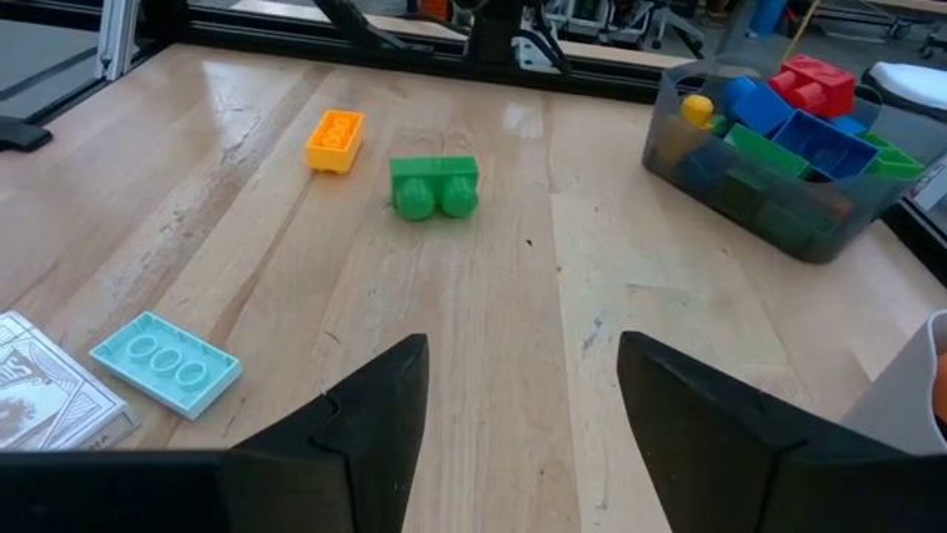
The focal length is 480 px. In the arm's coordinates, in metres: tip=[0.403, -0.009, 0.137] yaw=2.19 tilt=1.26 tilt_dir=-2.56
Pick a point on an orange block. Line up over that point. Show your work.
Orange block: pixel (333, 141)
Spot straight below the gripper: below the picture
Error right in the picture ≈ -0.115 m
Error up in the picture ≈ 0.286 m
Picture right, in the arm's axes = (cos(yaw), sin(yaw)) = (cos(2.19), sin(2.19)) = (-0.580, 0.814)
Picture up, in the arm's axes = (-sin(yaw), cos(yaw)) = (-0.814, -0.580)
Move = error right · picture right + error up · picture up = -0.115 · (-0.580, 0.814) + 0.286 · (-0.814, -0.580) = (-0.166, -0.259) m
Goal = tip + move = (0.403, -0.009) + (-0.166, -0.259) = (0.237, -0.268) m
Length of the move = √((-0.166)² + (-0.259)²) = 0.308 m
Lined up before moving (within 0.02 m)? 0.308 ≥ 0.02, so no
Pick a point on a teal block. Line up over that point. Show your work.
Teal block: pixel (164, 363)
Spot straight below the gripper: below the picture
Error right in the picture ≈ -0.153 m
Error up in the picture ≈ 0.081 m
Picture right, in the arm's axes = (cos(yaw), sin(yaw)) = (cos(2.19), sin(2.19)) = (-0.580, 0.814)
Picture up, in the arm's axes = (-sin(yaw), cos(yaw)) = (-0.814, -0.580)
Move = error right · picture right + error up · picture up = -0.153 · (-0.580, 0.814) + 0.081 · (-0.814, -0.580) = (0.023, -0.172) m
Goal = tip + move = (0.403, -0.009) + (0.023, -0.172) = (0.426, -0.181) m
Length of the move = √(0.023² + (-0.172)²) = 0.174 m
Lined up before moving (within 0.02 m)? 0.174 ≥ 0.02, so no
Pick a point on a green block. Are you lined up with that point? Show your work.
Green block: pixel (434, 187)
Spot straight below the gripper: below the picture
Error right in the picture ≈ -0.032 m
Error up in the picture ≈ 0.233 m
Picture right, in the arm's axes = (cos(yaw), sin(yaw)) = (cos(2.19), sin(2.19)) = (-0.580, 0.814)
Picture up, in the arm's axes = (-sin(yaw), cos(yaw)) = (-0.814, -0.580)
Move = error right · picture right + error up · picture up = -0.032 · (-0.580, 0.814) + 0.233 · (-0.814, -0.580) = (-0.171, -0.161) m
Goal = tip + move = (0.403, -0.009) + (-0.171, -0.161) = (0.232, -0.170) m
Length of the move = √((-0.171)² + (-0.161)²) = 0.235 m
Lined up (within 0.02 m)? 0.235 ≥ 0.02, so no
